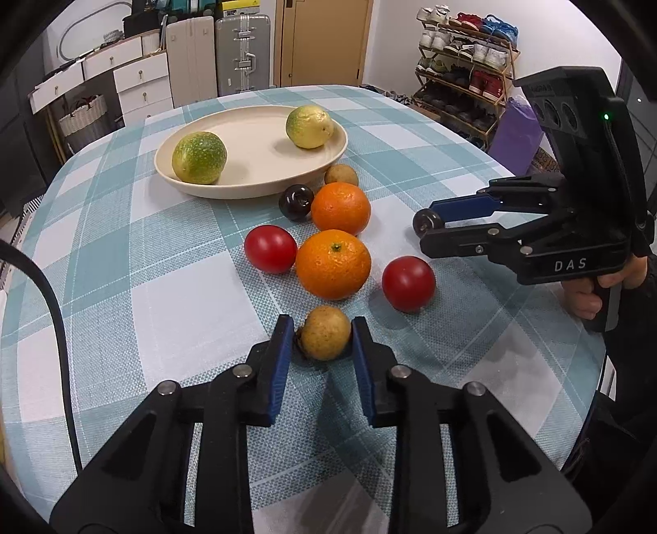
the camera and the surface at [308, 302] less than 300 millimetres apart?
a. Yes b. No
a
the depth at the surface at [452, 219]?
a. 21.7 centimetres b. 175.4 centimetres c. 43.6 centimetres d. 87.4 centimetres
a
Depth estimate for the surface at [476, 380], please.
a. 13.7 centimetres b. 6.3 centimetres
a
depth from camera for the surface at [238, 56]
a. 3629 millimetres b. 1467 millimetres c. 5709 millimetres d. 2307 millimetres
b
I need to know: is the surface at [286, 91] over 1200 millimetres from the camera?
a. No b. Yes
a
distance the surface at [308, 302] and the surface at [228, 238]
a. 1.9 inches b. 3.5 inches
b
